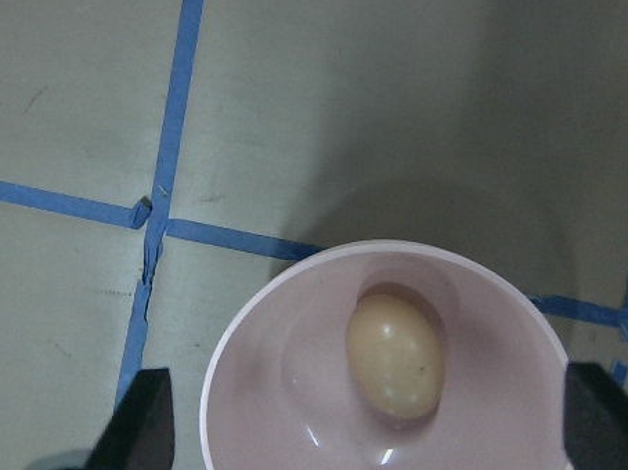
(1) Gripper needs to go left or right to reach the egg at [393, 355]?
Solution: The answer is right.
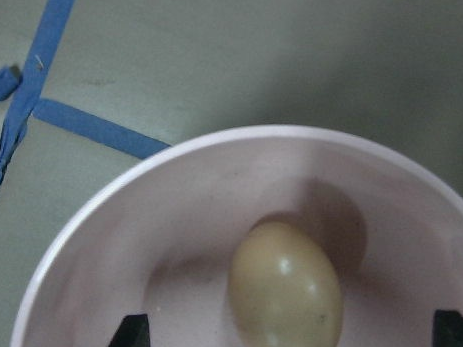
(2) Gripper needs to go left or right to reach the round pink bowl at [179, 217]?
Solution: The answer is left.
